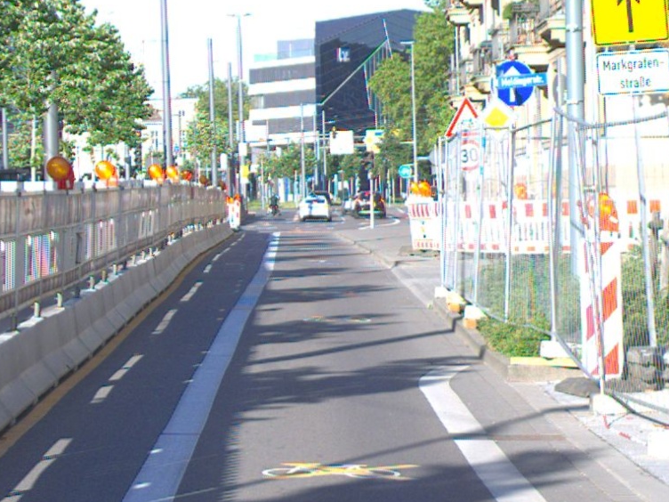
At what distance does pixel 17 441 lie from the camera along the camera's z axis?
1864 centimetres

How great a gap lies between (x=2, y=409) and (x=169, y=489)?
251 cm

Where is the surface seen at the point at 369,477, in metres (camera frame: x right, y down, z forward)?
(0.20, 1.28, 17.36)

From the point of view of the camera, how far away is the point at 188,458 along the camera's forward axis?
60.8 feet

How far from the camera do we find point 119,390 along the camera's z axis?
81.0 feet

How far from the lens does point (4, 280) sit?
1986cm

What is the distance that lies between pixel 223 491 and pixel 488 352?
14150 mm

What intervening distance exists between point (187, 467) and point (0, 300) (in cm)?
230

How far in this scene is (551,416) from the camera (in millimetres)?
22340

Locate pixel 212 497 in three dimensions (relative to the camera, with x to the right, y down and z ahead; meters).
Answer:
(-0.65, 1.29, 16.08)

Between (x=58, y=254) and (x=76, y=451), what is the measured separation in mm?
5154

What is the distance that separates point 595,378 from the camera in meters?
24.6

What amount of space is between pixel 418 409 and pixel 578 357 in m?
2.24

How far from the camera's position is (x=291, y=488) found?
16.7 metres

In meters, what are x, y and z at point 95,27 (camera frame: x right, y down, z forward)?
(-5.50, -5.13, 70.14)

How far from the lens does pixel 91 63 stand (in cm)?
6068

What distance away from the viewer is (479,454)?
62.6ft

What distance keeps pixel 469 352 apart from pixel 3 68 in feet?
68.7
